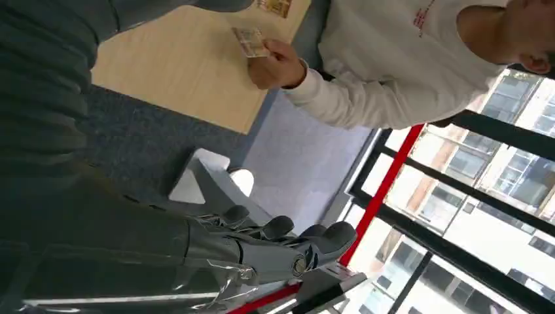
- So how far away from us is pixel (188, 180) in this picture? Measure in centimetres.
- Approximately 163.5 centimetres.
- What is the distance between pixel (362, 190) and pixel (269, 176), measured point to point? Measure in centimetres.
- Roughly 211.5 centimetres in a straight line.
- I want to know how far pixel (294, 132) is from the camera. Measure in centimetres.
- It's about 235.0 centimetres away.
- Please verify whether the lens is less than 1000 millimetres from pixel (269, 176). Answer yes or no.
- No
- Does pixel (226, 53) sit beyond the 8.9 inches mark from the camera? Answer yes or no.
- Yes
